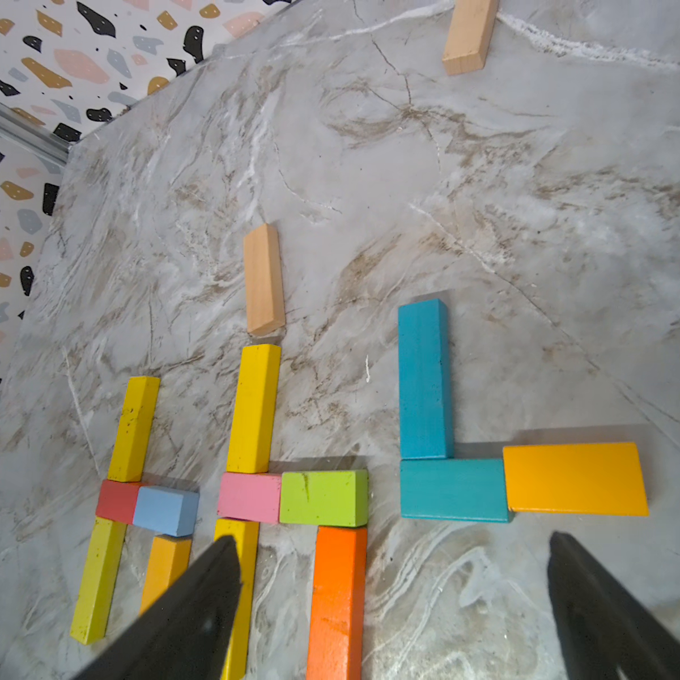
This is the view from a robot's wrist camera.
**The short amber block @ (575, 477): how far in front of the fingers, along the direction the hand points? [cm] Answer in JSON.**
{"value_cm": 7.2}

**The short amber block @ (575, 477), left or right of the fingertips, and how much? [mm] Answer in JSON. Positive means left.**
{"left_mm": -84}

